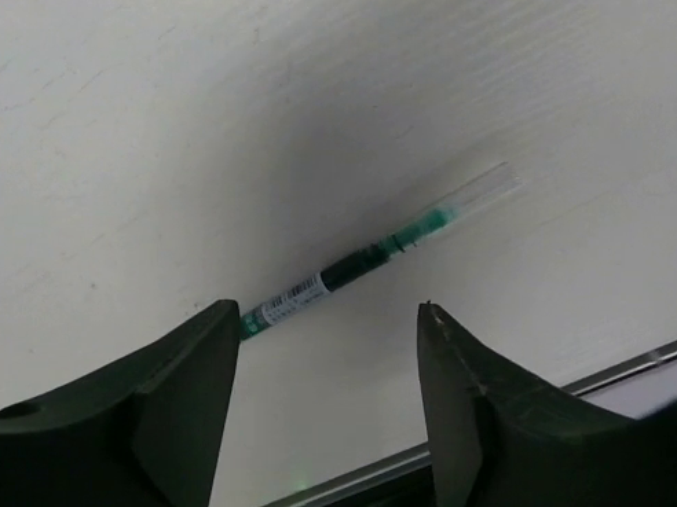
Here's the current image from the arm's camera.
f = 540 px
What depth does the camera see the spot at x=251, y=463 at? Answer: 286mm
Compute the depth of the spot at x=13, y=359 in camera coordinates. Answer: 241mm
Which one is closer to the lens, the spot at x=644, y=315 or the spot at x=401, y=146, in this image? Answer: The spot at x=401, y=146
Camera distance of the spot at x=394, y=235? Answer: 205mm
